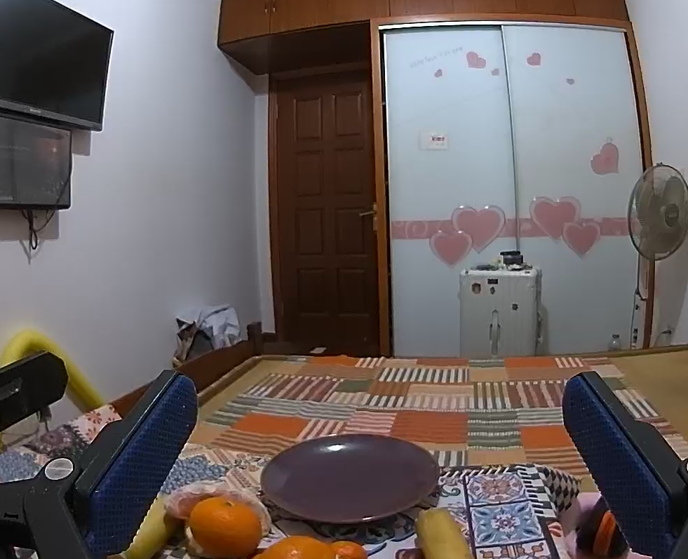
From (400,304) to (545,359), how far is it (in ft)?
3.497

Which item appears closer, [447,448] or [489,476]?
[489,476]

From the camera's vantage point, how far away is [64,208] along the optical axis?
131.4 centimetres

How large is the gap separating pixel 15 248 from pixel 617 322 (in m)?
2.782

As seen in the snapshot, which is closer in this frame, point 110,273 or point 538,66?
point 110,273

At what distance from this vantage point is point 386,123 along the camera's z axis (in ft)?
7.551

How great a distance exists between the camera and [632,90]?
74.36 inches

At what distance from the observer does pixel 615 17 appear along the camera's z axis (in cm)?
183.4

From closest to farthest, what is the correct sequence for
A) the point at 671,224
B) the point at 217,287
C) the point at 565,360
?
the point at 565,360 < the point at 671,224 < the point at 217,287

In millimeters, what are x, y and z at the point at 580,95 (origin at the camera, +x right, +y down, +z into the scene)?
(1294, -1014, 1984)

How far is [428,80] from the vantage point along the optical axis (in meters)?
2.210

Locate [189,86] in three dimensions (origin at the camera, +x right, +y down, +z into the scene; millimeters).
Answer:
(-905, -1086, 2206)

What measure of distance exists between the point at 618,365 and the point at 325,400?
971 mm

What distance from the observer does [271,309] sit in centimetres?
322.3

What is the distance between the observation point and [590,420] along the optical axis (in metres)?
0.091

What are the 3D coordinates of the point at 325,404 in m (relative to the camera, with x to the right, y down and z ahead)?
(-0.054, 0.347, 1.177)

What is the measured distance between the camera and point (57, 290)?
1368 mm

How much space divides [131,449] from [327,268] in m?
2.993

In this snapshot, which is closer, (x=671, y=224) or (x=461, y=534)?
(x=461, y=534)

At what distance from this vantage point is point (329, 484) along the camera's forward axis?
45.4cm

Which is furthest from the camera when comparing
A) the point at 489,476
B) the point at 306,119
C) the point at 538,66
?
the point at 306,119

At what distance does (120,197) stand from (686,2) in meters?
2.721

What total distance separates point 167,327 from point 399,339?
1.251 m
